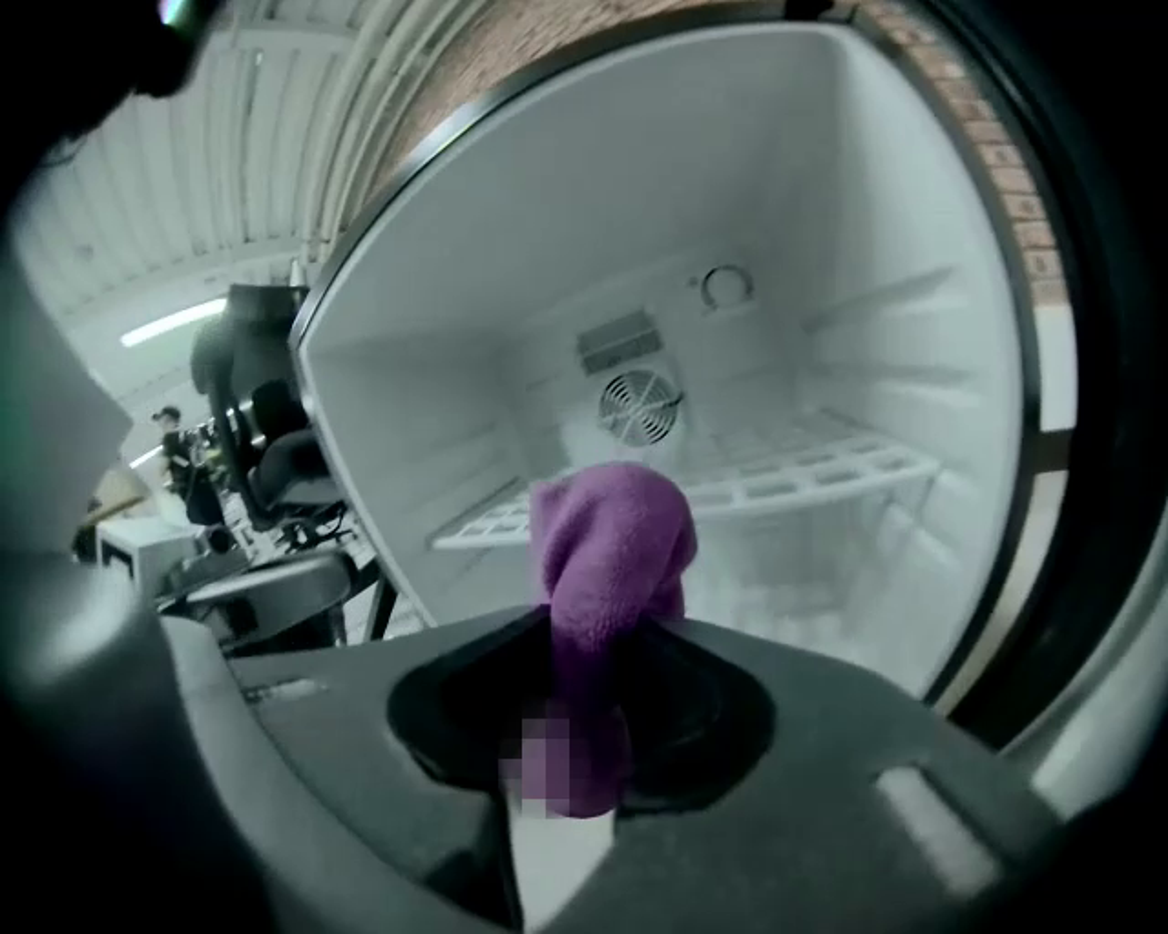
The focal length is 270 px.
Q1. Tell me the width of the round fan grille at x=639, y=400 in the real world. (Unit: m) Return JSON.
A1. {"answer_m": 0.080}

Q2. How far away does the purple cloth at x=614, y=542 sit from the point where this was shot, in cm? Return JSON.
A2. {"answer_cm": 8.8}

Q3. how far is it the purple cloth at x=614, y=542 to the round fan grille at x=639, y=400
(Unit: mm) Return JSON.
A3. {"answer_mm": 211}

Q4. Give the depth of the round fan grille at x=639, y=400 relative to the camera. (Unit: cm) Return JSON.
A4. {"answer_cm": 27.1}

